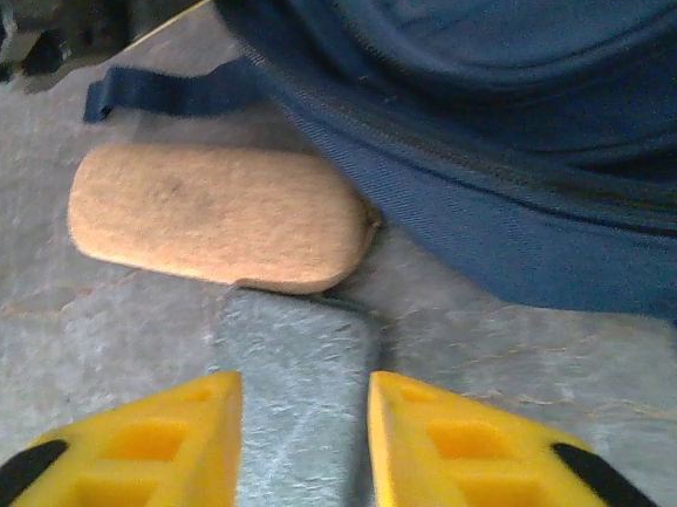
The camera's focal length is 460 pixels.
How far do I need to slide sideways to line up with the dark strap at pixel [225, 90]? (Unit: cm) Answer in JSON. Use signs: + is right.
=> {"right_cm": -4.5}
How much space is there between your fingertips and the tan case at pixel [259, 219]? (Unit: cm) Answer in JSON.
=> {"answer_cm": 10.4}
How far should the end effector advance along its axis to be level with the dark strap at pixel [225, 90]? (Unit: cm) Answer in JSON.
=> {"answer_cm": 18.7}
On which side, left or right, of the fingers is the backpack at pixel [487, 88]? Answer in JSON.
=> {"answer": "right"}
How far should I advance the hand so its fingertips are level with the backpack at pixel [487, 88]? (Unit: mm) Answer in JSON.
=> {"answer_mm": 70}
